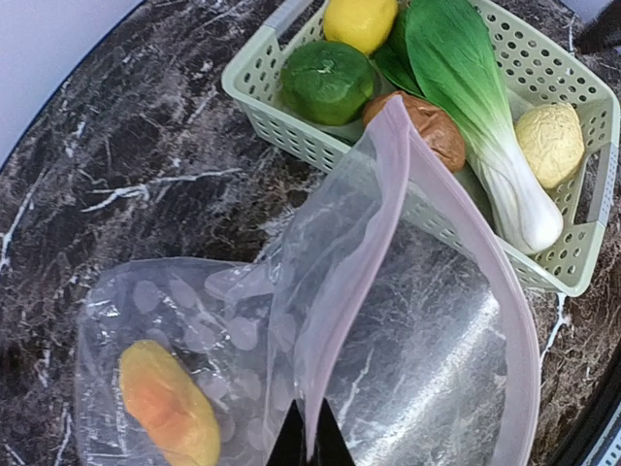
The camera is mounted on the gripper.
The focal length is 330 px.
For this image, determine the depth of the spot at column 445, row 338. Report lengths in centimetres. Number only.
25.0
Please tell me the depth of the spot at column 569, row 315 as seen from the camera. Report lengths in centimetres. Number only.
24.4
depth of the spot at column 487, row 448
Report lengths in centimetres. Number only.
22.9
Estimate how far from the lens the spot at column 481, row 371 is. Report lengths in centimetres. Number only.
24.3
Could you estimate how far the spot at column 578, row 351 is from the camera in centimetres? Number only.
23.7
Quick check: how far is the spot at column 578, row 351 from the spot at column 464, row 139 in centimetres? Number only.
24.2
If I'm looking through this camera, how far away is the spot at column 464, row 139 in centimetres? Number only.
23.5
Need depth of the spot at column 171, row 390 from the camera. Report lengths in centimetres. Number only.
21.6
